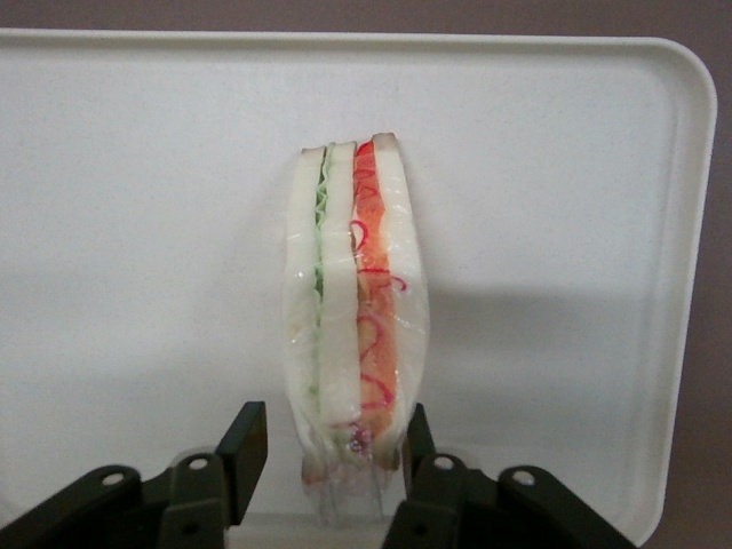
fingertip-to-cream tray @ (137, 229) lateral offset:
104 mm to the left
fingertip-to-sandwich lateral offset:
7 mm to the right
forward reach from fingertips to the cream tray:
72 mm
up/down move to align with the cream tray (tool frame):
67 mm up
